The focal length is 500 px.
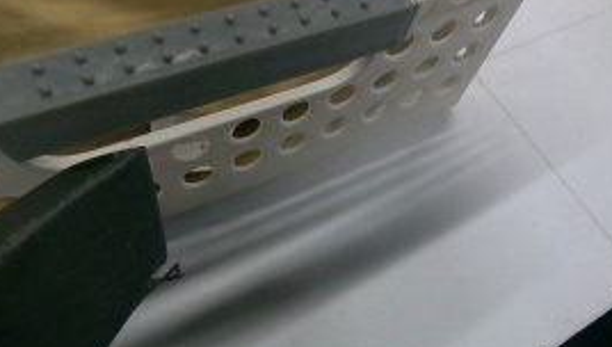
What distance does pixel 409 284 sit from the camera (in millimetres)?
155

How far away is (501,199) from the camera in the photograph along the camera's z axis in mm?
173

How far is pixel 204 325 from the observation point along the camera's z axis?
5.74 inches

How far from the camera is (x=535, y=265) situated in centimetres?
16.1

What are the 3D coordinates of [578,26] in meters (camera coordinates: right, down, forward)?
(0.127, -0.069, 0.223)

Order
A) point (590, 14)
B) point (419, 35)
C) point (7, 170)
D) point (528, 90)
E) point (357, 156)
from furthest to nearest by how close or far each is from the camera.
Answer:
1. point (590, 14)
2. point (528, 90)
3. point (357, 156)
4. point (419, 35)
5. point (7, 170)

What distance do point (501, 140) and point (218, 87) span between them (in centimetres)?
13.1

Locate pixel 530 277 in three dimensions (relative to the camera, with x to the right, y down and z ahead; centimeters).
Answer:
(7.6, 3.5, 15.8)

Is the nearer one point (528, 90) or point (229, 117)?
point (229, 117)

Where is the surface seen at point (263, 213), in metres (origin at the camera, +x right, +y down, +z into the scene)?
(-0.013, 0.013, 0.165)

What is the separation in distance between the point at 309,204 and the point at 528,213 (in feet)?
0.26

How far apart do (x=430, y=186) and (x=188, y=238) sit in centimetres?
8.4

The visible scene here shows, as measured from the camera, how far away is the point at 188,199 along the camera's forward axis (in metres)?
0.15

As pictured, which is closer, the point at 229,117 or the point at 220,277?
the point at 229,117

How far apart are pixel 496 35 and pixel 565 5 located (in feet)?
0.35

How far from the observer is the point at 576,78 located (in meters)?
0.21

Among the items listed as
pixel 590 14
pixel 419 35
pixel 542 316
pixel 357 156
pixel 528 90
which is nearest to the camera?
pixel 419 35

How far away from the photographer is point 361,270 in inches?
6.17

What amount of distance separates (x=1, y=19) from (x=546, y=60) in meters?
0.20

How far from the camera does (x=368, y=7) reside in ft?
0.32

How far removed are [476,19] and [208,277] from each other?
0.11m

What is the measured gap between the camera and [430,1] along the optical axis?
0.331 ft
